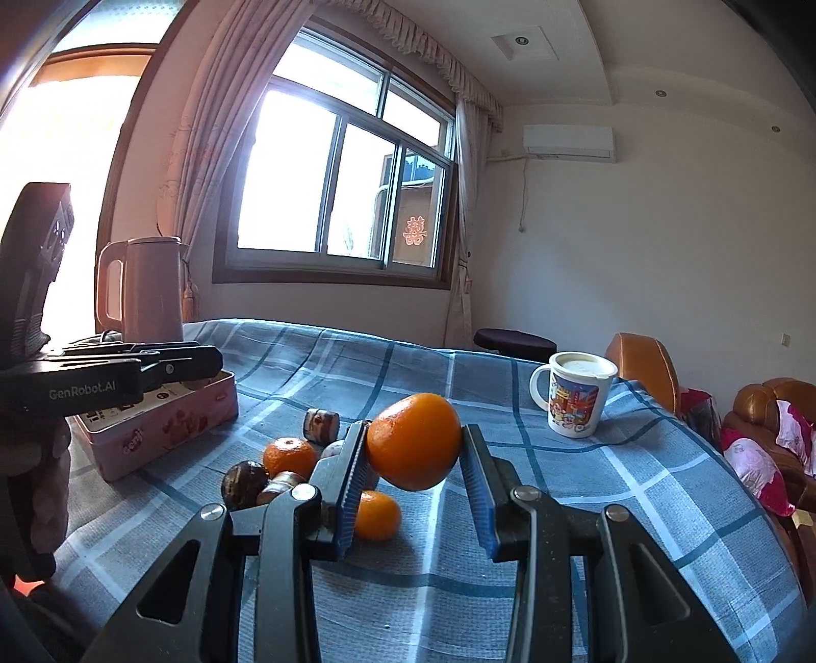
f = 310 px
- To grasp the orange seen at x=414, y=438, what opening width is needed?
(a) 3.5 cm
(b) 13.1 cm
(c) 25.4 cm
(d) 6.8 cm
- (a)
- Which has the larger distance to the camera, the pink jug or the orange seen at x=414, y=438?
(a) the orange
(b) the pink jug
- (b)
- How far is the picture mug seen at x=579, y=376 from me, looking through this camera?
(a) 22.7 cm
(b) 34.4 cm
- (b)
